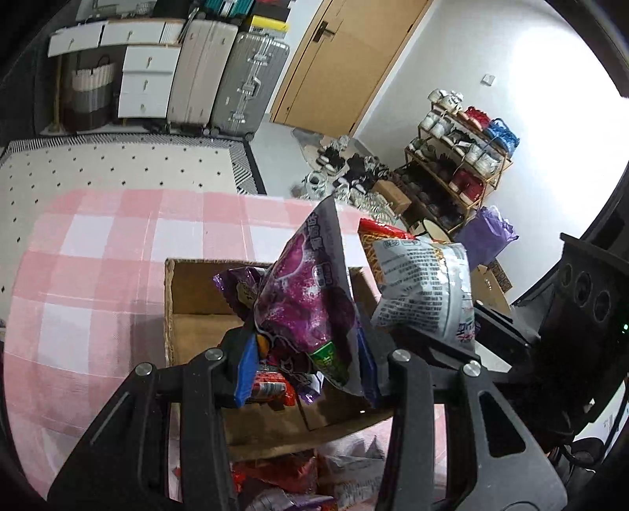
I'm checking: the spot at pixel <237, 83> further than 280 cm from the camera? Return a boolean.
false
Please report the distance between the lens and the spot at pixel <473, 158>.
120.6 cm
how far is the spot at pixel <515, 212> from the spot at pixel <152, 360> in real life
195.0 cm
